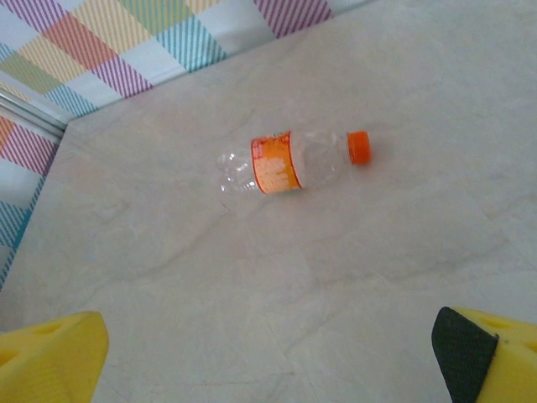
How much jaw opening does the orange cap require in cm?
around 1.9 cm

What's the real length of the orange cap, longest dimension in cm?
around 3.0 cm

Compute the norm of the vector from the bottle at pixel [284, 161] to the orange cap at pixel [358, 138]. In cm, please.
around 7.2 cm

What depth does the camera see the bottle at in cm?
around 31.5 cm

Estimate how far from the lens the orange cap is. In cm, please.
around 30.3 cm

